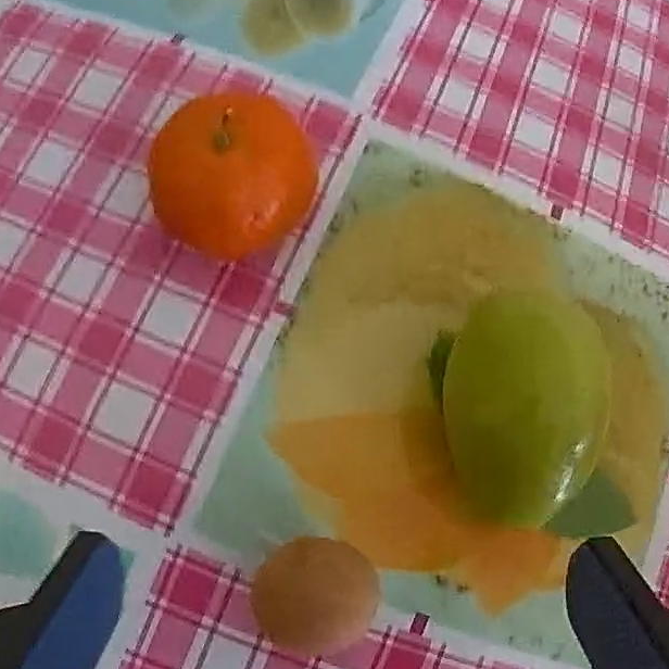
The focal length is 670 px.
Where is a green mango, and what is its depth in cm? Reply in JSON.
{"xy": [525, 408], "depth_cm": 13.6}
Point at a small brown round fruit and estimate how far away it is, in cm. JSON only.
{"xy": [316, 594], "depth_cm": 12.9}
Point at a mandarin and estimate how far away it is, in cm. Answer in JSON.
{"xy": [234, 173], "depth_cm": 14.0}
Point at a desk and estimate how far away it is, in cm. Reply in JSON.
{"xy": [134, 353], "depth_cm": 15.8}
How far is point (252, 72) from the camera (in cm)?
18.3
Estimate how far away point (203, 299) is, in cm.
16.4
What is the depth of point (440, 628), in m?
0.15
